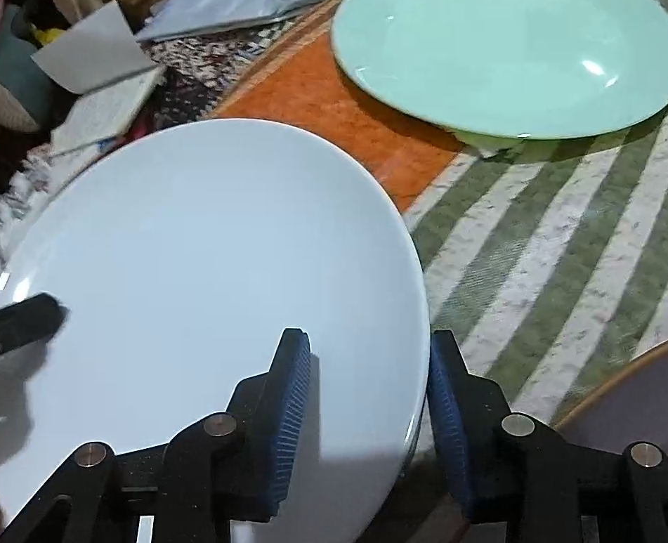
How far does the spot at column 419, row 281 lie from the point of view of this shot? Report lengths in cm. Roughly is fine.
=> 12
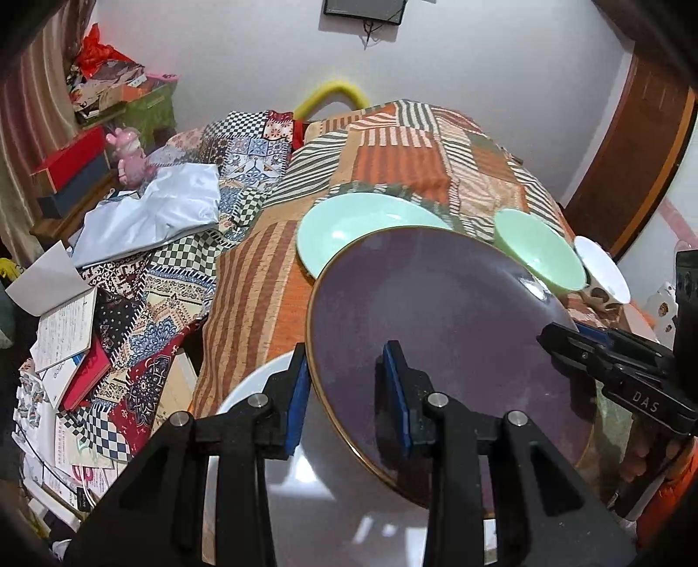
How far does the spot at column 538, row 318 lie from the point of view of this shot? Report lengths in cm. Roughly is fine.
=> 16
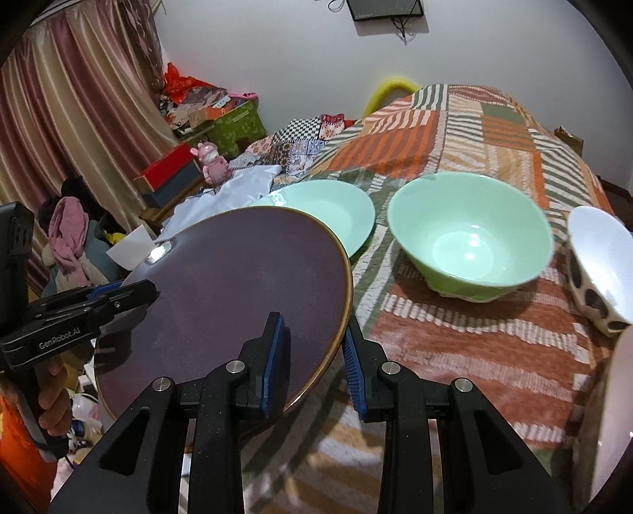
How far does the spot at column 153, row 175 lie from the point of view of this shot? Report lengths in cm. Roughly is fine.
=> 84
